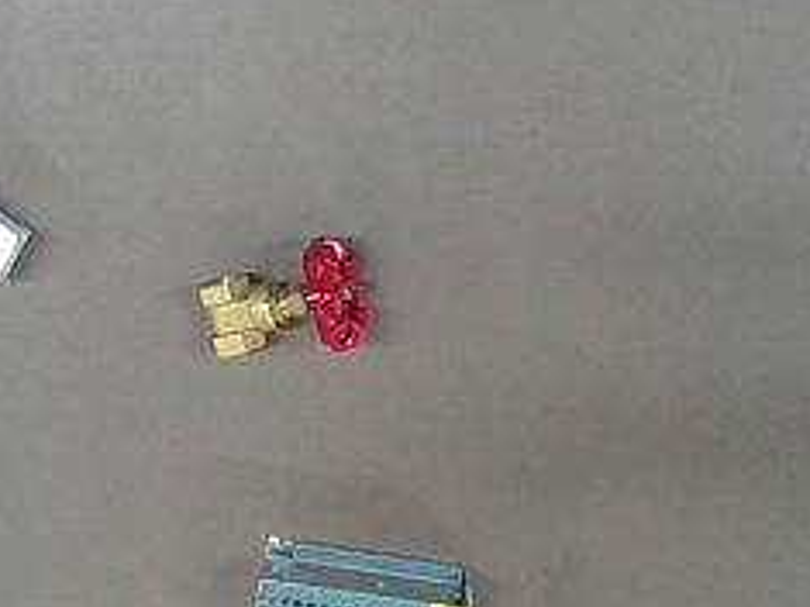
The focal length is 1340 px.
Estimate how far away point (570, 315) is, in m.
0.627
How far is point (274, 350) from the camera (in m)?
0.636
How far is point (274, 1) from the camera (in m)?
0.607
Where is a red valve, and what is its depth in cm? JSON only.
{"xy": [339, 287], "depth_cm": 59.7}
